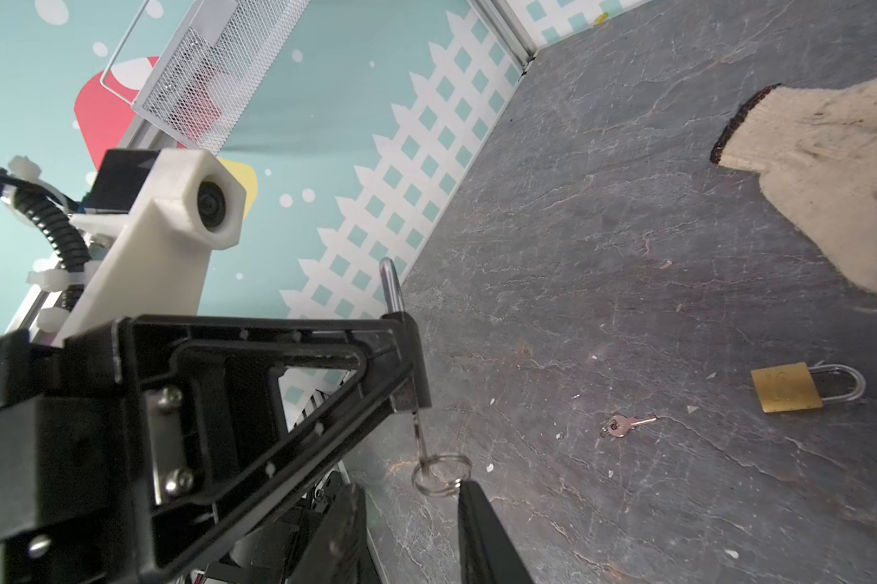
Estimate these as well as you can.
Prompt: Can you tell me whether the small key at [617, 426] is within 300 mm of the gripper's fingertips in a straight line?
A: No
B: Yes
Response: B

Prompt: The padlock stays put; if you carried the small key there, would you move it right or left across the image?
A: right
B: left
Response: A

